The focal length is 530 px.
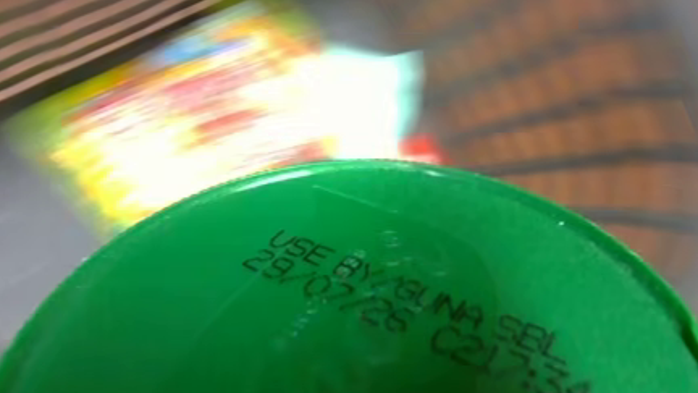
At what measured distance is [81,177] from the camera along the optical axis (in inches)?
14.03

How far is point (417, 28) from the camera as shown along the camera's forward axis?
0.385 meters

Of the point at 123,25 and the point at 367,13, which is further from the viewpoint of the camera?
the point at 367,13

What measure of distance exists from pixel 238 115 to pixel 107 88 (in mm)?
86

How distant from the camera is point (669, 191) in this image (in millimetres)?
499

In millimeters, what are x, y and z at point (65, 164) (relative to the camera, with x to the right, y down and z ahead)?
(-186, -21, 354)

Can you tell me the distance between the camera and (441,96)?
1.305ft

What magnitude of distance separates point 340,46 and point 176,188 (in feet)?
0.509

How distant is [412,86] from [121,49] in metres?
0.203

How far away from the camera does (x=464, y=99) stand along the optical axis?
0.388 metres

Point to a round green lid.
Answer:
(357,348)

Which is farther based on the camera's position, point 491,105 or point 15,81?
point 491,105

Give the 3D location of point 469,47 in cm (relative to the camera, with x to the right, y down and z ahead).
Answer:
(8.7, -10.6, 37.6)

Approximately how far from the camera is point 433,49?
38.6cm

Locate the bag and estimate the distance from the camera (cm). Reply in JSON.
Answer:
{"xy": [212, 105], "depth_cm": 37.4}

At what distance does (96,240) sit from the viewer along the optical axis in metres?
0.360

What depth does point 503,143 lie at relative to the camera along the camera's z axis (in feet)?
1.280

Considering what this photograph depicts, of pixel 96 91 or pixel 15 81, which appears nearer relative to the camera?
pixel 15 81

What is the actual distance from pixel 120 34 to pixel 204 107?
68mm
